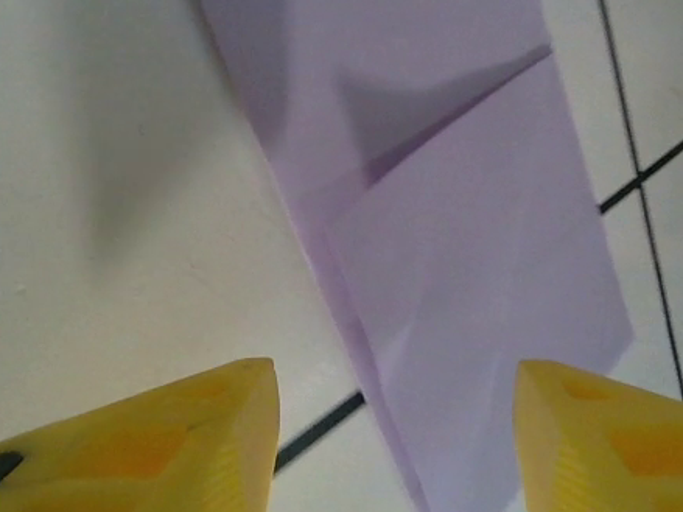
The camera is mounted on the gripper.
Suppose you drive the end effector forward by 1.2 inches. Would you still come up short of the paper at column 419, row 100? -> yes
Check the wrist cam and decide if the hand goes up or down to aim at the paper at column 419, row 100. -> up
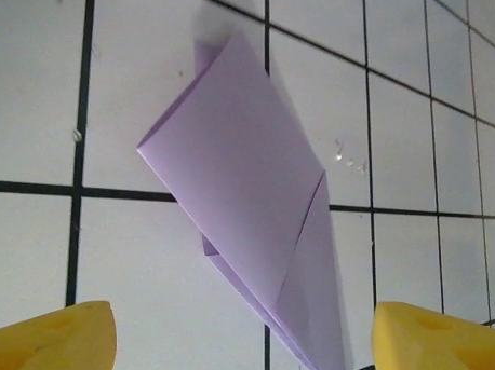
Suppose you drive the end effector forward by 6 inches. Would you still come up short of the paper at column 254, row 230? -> no
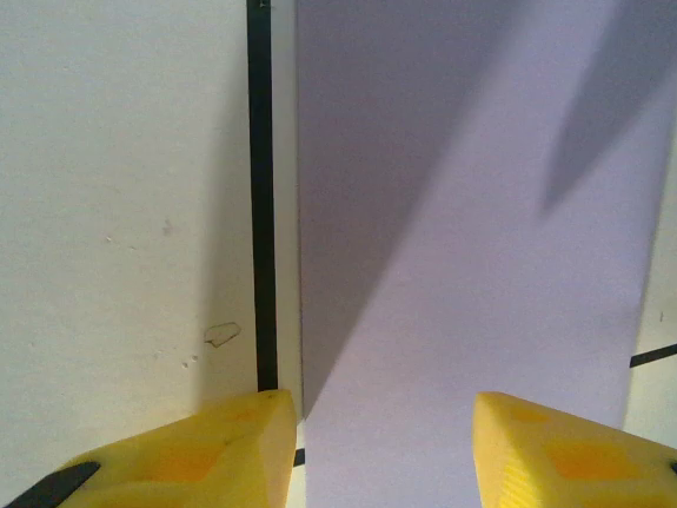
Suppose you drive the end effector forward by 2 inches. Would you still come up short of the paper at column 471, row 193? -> no
